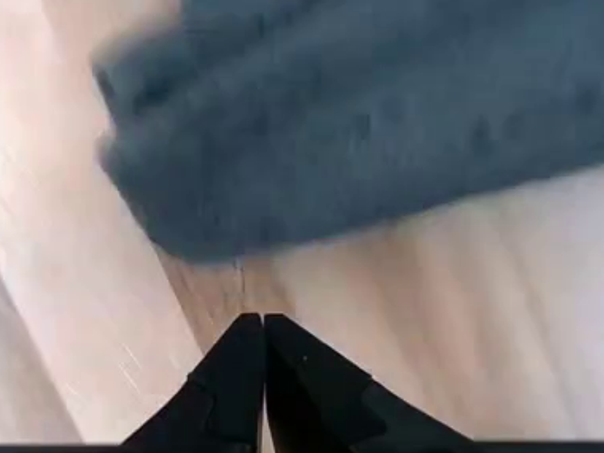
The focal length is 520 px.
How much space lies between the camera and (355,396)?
69 millimetres

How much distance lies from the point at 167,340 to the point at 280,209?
0.160 feet

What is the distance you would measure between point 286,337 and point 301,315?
43mm

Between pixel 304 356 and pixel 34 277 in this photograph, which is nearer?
pixel 304 356

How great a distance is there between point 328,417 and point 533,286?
8.4 cm

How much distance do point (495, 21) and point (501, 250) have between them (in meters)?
0.051

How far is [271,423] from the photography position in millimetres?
91

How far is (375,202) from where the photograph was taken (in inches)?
4.85

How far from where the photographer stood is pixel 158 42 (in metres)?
0.117

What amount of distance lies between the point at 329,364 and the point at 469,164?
2.50 inches

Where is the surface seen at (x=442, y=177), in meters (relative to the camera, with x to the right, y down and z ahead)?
(0.031, -0.011, 0.122)

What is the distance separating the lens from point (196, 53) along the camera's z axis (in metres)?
0.118

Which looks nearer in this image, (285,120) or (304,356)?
(304,356)

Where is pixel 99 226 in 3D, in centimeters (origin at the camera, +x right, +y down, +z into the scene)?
(-5.4, 0.0, 13.2)

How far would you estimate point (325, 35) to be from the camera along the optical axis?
11.8cm

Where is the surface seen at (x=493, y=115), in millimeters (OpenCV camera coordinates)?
(41, -24, 121)

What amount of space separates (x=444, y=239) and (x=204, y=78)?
0.222ft

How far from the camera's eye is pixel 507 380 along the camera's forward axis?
5.28 inches

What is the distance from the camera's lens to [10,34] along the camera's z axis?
0.411 feet

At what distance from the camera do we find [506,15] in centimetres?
11.9

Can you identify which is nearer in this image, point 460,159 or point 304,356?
point 304,356
